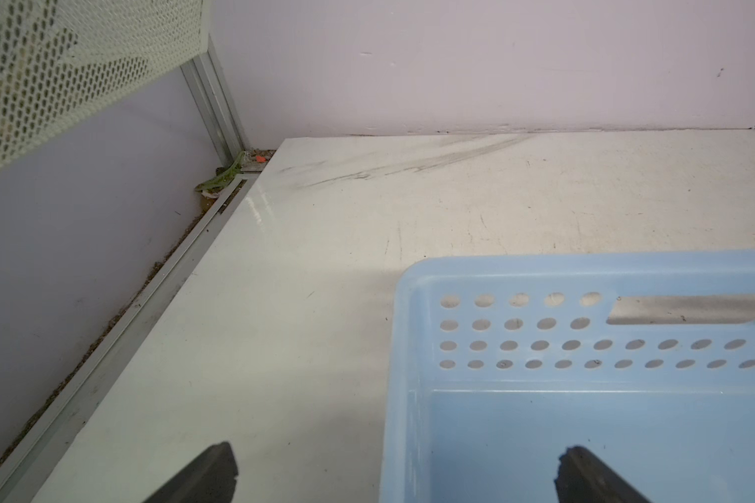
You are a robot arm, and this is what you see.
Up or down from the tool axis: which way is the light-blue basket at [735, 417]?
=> down
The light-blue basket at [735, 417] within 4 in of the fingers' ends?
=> no
